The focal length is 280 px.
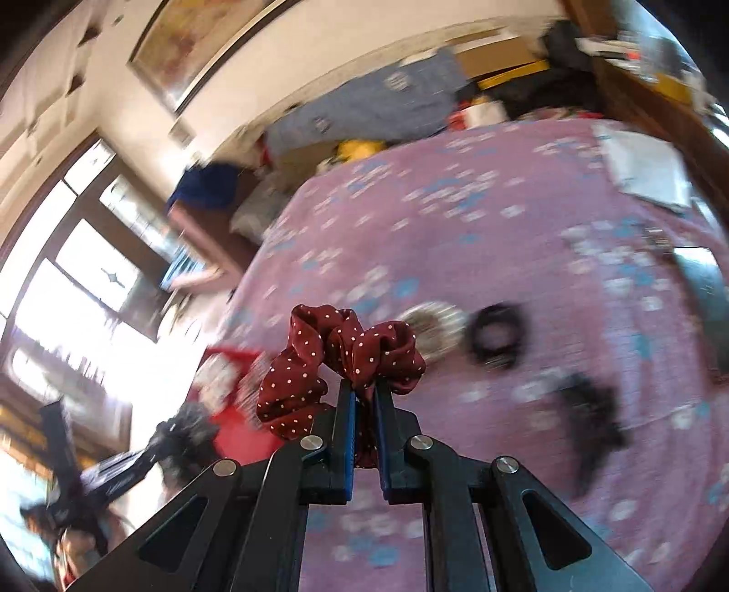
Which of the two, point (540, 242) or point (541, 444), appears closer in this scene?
point (541, 444)

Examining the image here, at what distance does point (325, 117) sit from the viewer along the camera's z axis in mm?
1409

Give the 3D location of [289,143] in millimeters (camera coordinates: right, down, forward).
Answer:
(-484, -1171, 1615)

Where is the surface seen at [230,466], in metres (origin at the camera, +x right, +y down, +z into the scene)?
(-0.035, 0.041, 0.062)

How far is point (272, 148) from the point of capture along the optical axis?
5.579 feet

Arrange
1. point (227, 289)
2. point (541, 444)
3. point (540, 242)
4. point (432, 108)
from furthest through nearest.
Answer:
point (227, 289) → point (432, 108) → point (540, 242) → point (541, 444)

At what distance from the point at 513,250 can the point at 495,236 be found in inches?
1.32

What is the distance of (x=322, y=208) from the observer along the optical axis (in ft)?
1.86

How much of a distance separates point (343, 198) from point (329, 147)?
1.22 m

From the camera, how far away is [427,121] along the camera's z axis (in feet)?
3.89

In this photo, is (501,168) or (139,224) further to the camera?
(139,224)

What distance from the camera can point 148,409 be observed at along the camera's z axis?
2.15 meters

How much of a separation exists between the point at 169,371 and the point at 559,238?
2.99m

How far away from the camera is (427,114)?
1.16 metres

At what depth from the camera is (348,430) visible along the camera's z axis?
8.3cm

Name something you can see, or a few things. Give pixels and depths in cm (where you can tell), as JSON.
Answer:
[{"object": "tray", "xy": [228, 424], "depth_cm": 35.0}, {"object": "purple floral tablecloth", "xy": [501, 237], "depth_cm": 30.3}, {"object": "phone", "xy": [706, 292]}, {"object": "dark red polka-dot scrunchie", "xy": [337, 360], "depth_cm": 13.2}]

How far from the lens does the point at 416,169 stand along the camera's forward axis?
1.566ft

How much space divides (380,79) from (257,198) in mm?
1102
